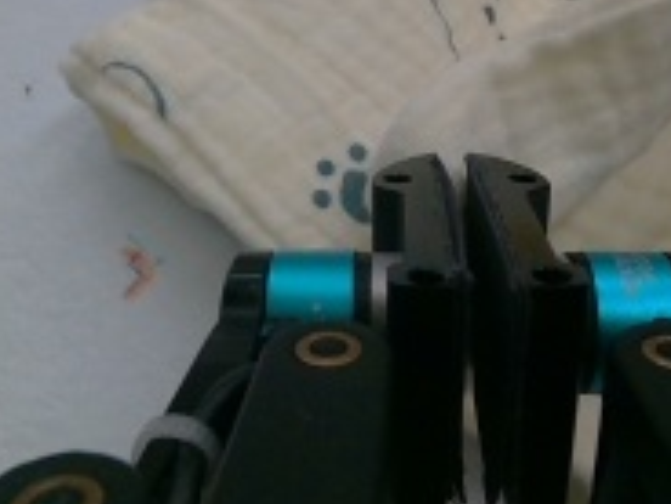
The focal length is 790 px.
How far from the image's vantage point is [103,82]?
15.4cm

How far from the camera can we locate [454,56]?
0.173 meters

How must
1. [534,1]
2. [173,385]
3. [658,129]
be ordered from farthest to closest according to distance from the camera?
[534,1] → [658,129] → [173,385]

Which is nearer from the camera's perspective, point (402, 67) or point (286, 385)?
point (286, 385)

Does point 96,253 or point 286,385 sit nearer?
point 286,385

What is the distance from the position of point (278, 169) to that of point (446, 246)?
0.069 m

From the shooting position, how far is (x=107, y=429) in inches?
5.35

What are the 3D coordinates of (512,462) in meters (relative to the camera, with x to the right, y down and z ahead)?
(0.018, 0.022, 0.083)

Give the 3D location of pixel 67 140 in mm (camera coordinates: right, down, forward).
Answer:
(-56, -23, 167)

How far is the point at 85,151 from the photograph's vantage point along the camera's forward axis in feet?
0.541

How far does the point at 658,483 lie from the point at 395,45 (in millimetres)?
126

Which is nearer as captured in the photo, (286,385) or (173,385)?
(286,385)

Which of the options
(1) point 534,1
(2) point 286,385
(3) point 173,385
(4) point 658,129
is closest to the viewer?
(2) point 286,385

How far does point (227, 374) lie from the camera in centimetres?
7.9

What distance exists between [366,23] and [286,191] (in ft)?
0.161

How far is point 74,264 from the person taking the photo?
152 mm

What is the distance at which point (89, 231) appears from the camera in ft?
0.509

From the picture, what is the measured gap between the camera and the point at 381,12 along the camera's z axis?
0.175 metres

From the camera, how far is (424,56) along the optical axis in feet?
0.563

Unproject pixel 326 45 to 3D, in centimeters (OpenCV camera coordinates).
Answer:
(-0.2, -4.5, 16.9)

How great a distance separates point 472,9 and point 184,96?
0.071 meters

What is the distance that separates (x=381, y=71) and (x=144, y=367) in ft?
0.255

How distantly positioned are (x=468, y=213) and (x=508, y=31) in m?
0.085
